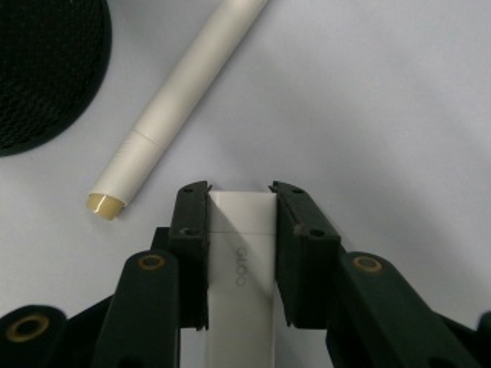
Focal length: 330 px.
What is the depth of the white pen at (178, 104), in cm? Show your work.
Real size ≈ 1.2 cm
Edge pixels: (158, 91), (191, 113)
Size in pixels = sqrt((191 - 158)^2 + (113 - 91)^2) = 40 px
Distance from the camera = focal length * real size / size in pixels = 330 * 1.2 / 40 = 9.9 cm
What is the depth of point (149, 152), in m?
0.104
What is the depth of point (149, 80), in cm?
11.6
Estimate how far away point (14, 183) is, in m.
0.115
